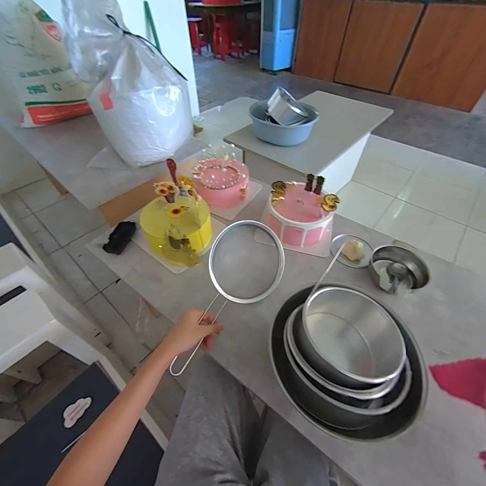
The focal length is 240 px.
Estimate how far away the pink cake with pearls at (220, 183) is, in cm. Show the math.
Edge pixels: (192, 179), (249, 179)
Actual size ≈ 18.2 cm
Size in pixels = 249 - 192 = 57 px
Depth = focal length × actual size / size in pixels = 240 × 18.2 / 57 = 76.6 cm
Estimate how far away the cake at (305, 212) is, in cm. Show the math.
Edge pixels: (264, 210), (336, 210)
Actual size ≈ 20.1 cm
Size in pixels = 336 - 264 = 72 px
Depth = focal length × actual size / size in pixels = 240 × 20.1 / 72 = 67.0 cm
